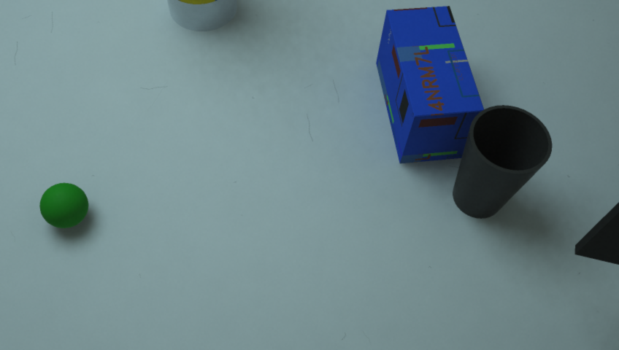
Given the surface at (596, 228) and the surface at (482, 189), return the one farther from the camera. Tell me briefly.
The surface at (482, 189), it's more distant.

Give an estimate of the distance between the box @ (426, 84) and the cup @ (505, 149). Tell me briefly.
My estimate is 9.1 centimeters.

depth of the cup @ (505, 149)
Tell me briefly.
That's 54.8 centimeters.

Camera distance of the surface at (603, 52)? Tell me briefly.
The surface at (603, 52) sits about 68.1 centimeters away.

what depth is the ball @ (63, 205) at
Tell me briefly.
About 51.9 centimeters.

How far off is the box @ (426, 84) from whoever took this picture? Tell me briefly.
Approximately 54.7 centimeters.

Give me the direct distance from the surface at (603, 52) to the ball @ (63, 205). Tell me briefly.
58.1 centimeters

